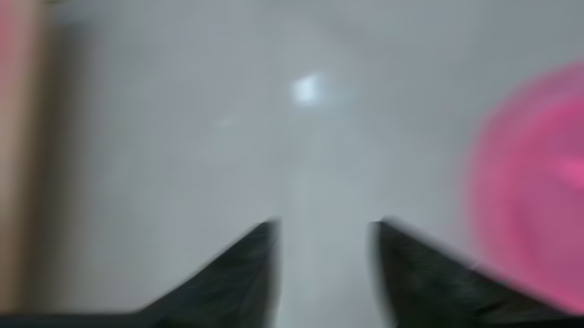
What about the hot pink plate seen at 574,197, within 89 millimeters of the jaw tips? No
